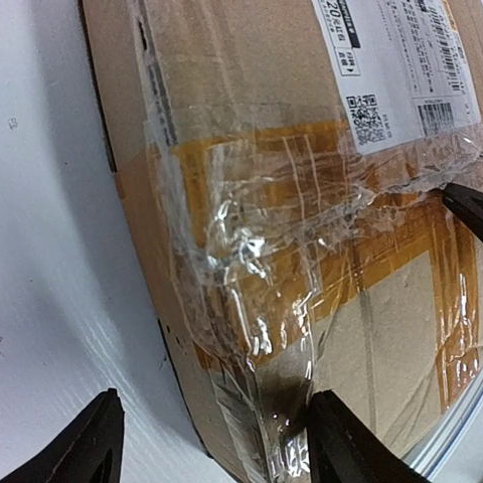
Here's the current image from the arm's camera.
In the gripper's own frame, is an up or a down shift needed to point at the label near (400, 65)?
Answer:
Shift up.
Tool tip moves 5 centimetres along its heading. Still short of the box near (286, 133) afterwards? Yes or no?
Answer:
No
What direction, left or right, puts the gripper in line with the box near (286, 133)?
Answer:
That's right.
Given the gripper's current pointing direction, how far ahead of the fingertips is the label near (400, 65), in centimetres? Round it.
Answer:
7 centimetres or so.
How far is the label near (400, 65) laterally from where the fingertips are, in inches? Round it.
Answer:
Maybe 3 inches right.
